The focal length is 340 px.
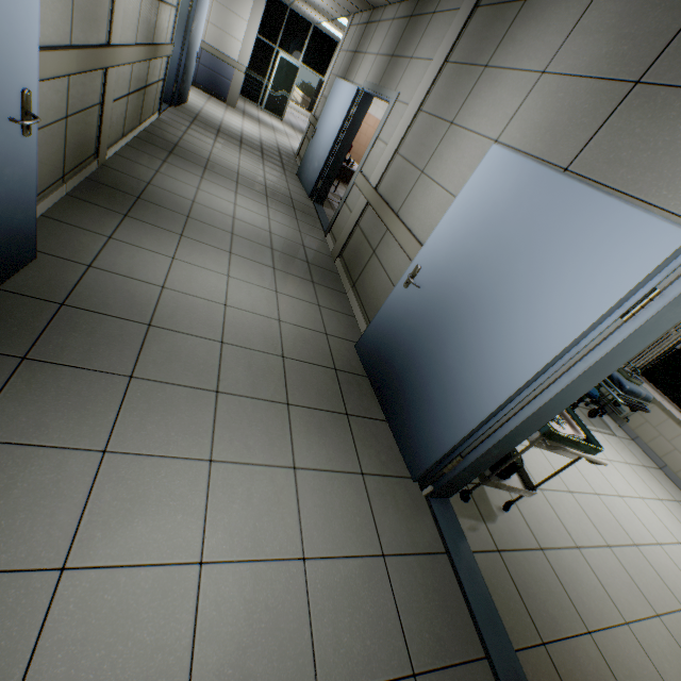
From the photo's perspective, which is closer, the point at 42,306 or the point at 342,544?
the point at 342,544

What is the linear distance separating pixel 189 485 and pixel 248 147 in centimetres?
801

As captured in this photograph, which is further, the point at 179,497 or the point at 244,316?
the point at 244,316

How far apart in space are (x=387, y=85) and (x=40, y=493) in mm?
5935

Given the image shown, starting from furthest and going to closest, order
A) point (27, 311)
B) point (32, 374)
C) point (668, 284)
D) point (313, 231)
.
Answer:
1. point (313, 231)
2. point (27, 311)
3. point (32, 374)
4. point (668, 284)

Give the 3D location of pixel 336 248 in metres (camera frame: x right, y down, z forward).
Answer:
(-0.06, -1.36, 5.04)

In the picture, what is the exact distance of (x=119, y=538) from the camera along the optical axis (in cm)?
144

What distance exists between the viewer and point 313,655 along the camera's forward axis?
146cm

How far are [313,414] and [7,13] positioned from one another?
8.24 feet

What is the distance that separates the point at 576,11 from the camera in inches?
92.3

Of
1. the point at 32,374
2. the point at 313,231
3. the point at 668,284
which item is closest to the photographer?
the point at 668,284

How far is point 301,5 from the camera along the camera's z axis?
10.6m

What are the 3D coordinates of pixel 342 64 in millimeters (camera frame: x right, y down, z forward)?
(36, -6152, 7586)

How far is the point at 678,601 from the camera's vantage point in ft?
9.65

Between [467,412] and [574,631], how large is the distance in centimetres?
158

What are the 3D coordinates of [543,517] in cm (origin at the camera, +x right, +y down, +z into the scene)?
(173, 151, 291)

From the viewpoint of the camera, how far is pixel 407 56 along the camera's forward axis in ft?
15.2

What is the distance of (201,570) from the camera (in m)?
1.49

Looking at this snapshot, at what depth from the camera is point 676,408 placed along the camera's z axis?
207 inches

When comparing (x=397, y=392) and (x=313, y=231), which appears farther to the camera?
(x=313, y=231)

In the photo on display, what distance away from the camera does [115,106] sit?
380 cm

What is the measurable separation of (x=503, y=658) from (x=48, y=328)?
10.3 ft

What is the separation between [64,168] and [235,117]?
8311 mm
